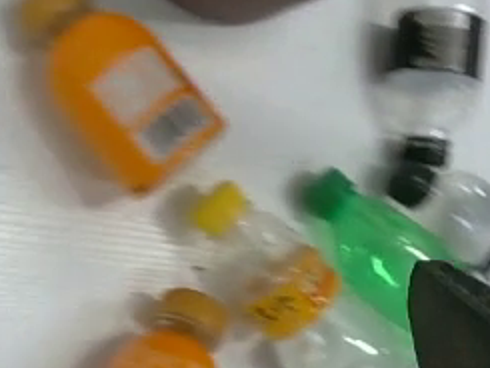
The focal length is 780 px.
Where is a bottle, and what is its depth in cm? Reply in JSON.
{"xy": [115, 81], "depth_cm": 37.4}
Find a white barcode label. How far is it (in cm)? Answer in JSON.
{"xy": [165, 135], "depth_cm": 37.3}
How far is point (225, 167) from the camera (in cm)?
46.9
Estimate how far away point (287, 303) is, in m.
0.421
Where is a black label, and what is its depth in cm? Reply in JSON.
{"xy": [441, 39], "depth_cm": 50.4}
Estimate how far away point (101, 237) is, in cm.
42.4
